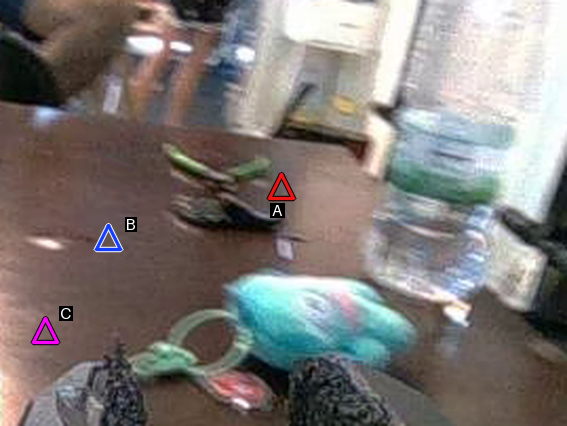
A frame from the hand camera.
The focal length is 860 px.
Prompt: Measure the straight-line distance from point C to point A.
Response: 0.404m

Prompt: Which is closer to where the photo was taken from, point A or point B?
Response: Point B

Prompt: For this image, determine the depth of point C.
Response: 0.430m

